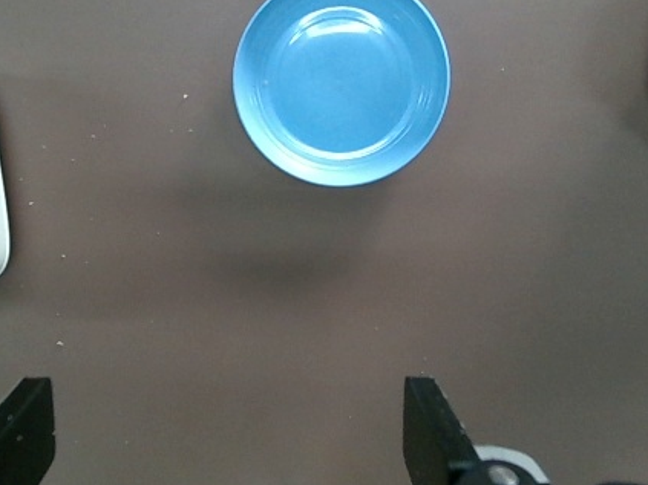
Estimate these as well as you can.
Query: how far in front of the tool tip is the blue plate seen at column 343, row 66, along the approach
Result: About 409 millimeters along the axis.
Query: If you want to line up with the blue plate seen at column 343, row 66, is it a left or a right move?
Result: Hmm, right.
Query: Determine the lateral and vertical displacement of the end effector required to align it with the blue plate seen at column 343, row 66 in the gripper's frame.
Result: The gripper should go 81 millimeters right and 120 millimeters up.
